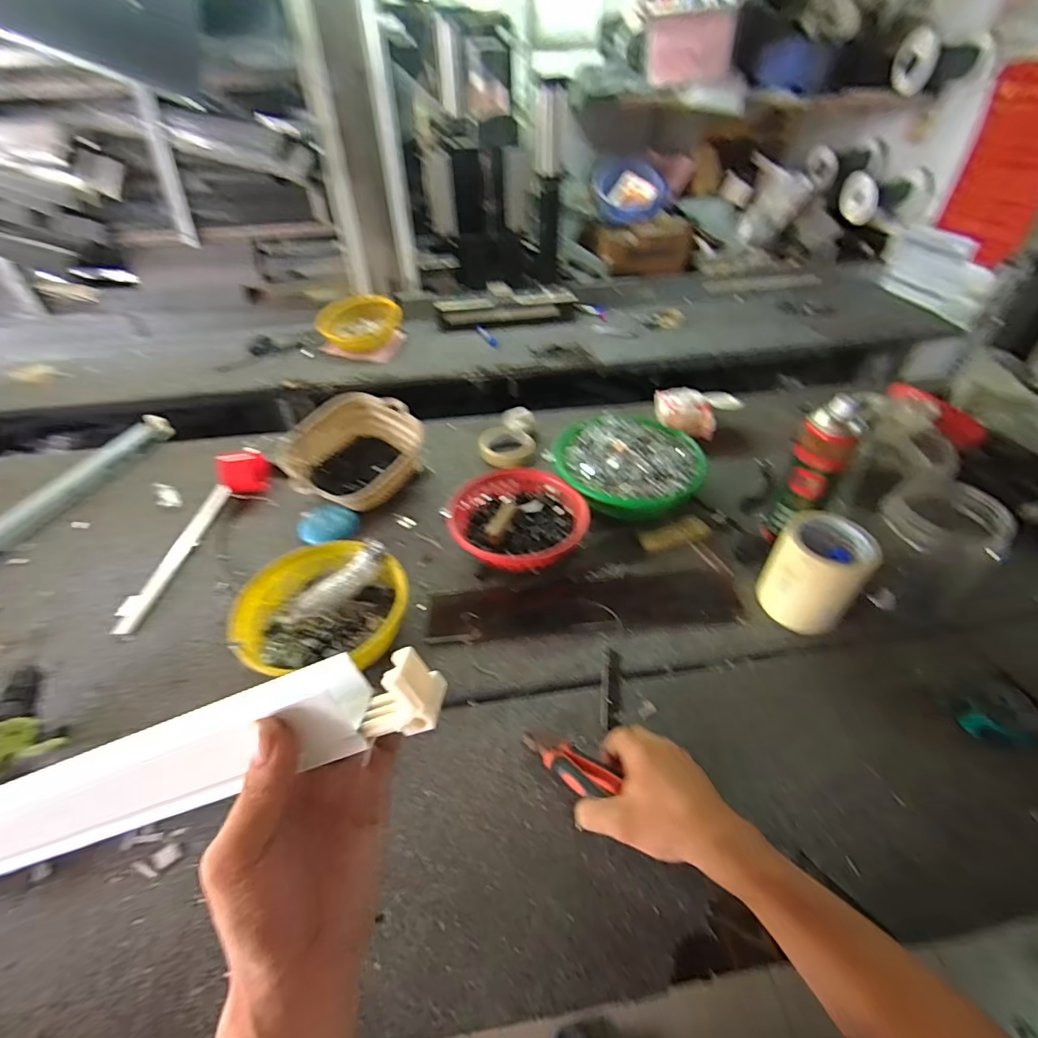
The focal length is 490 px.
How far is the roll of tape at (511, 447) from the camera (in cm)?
93.3
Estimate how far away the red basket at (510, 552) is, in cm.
73.0
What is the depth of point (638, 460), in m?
0.770
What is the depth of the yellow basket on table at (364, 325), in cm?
156.8
